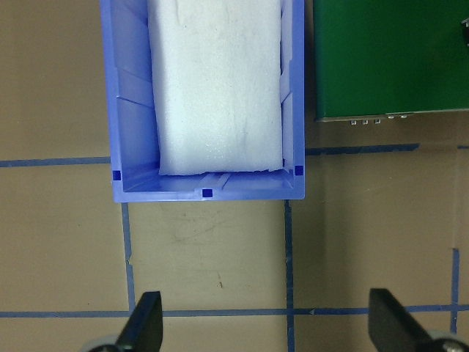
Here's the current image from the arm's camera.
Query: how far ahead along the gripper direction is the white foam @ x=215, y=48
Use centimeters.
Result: 30.0 centimeters in the pointing direction.
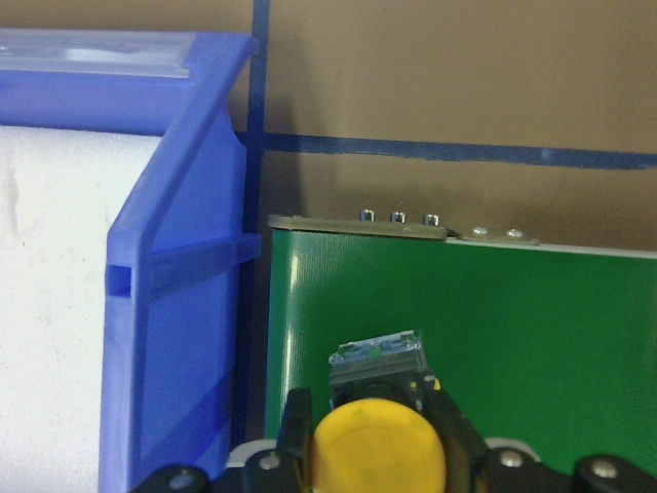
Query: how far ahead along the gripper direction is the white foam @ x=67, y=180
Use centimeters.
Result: 12.2 centimeters in the pointing direction.
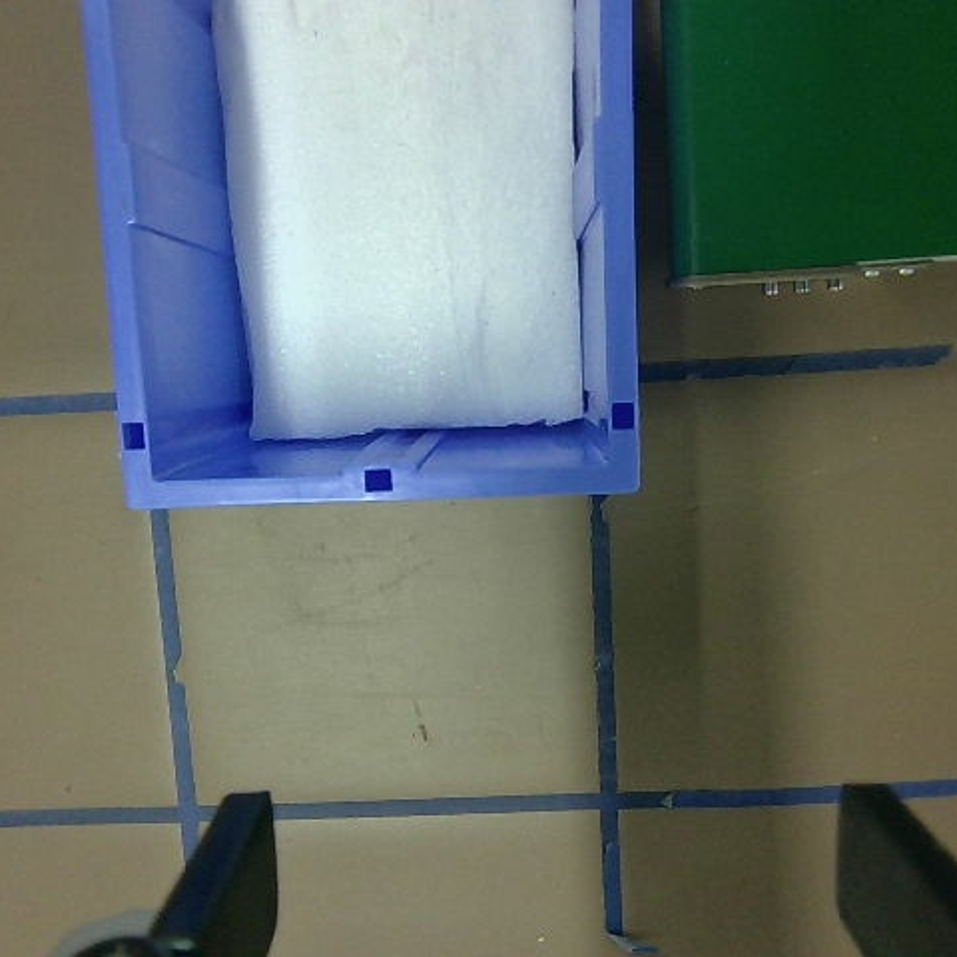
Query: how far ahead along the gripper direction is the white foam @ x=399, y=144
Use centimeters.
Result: 30.3 centimeters in the pointing direction.
